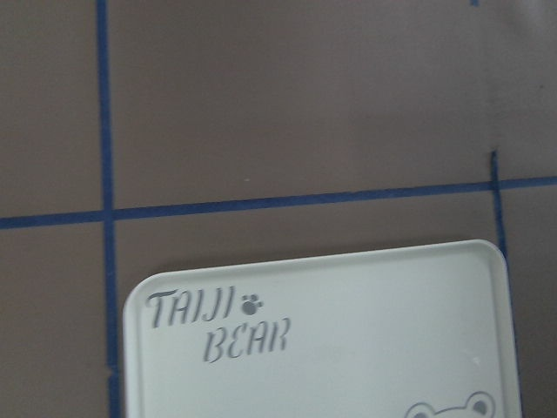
**Question:** Is pixel (514, 82) nearer to the camera than pixel (216, 358), or the other way round?
**Answer:** pixel (216, 358)

**Question:** Looking at this photo, is pixel (379, 35) farther from the camera than pixel (150, 358)? Yes or no?
**Answer:** Yes

**Question:** How far away from the viewer does pixel (266, 386) sit?
**Answer:** About 37.7 cm.

**Question:** In this picture, how far from the camera is pixel (36, 103)?
**Answer:** Depth: 36.3 cm.

